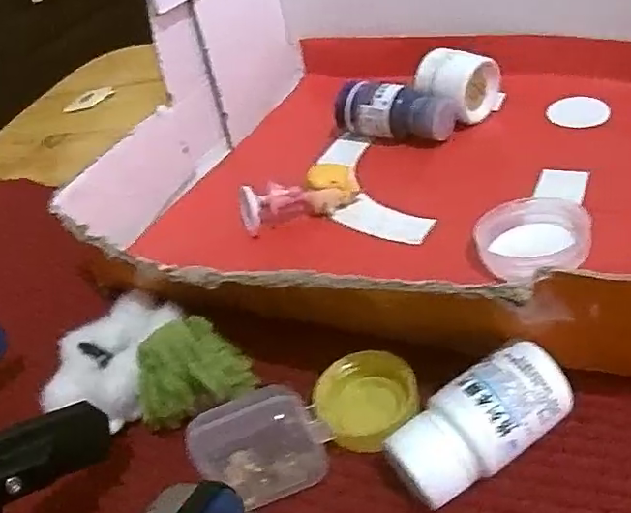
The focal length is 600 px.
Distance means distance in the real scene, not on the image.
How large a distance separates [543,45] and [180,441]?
0.259 meters

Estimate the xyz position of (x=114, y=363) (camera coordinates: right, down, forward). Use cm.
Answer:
(-7.2, 3.5, 19.9)

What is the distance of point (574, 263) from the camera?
181 millimetres

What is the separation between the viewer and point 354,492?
154 mm

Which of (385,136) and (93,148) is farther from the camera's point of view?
(93,148)

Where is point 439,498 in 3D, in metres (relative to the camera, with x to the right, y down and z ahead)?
(0.029, 0.059, 0.135)

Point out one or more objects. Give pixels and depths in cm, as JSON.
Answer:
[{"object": "white pill bottle", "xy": [481, 422], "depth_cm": 13.6}, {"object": "yellow lid", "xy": [371, 399], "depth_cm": 17.1}]

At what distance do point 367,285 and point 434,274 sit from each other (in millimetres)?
66

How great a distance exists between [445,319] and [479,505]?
50mm

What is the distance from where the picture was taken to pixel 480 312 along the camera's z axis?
140mm

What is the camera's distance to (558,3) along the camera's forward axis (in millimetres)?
273

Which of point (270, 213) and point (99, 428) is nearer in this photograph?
point (99, 428)

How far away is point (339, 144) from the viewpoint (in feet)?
0.976

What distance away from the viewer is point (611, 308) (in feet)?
0.409

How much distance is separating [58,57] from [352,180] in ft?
4.415

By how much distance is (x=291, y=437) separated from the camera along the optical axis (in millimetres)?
152

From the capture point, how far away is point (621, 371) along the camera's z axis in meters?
0.149
